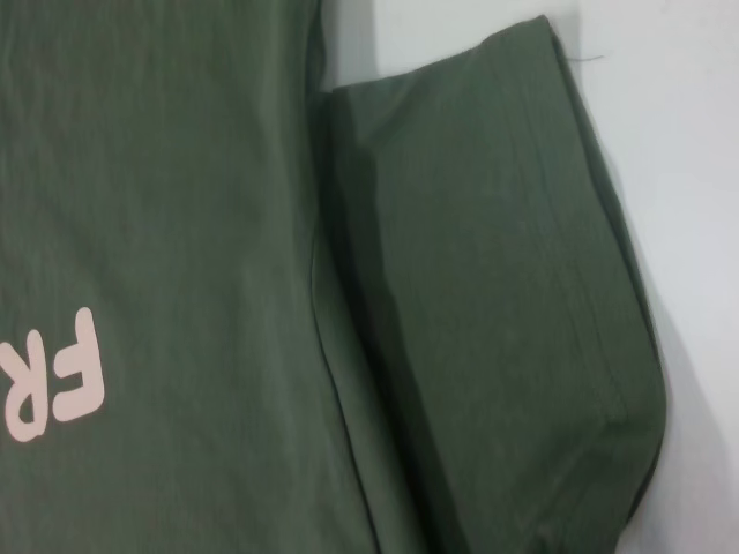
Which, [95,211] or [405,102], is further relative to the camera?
[95,211]

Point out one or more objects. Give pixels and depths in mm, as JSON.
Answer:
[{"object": "sleeve", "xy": [497, 290], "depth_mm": 215}]

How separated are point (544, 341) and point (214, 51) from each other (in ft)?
0.589

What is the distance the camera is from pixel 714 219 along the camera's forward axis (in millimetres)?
187

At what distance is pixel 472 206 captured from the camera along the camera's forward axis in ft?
0.726

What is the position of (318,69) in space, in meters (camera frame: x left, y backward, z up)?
(0.021, -0.255, 0.076)

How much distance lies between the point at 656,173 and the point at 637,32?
0.042m

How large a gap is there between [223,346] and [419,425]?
88 millimetres

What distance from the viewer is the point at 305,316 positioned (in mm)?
247

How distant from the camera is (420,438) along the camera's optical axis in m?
0.222

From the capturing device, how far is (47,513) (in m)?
0.311

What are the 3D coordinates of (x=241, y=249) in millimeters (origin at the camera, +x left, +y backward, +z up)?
(52, -268, 11)

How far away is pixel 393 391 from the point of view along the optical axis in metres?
0.229

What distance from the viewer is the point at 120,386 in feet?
0.970

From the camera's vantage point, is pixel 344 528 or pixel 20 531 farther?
pixel 20 531

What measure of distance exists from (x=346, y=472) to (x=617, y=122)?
5.44 inches

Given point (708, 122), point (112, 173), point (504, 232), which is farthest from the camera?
point (112, 173)

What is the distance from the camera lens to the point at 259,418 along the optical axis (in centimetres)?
25.6
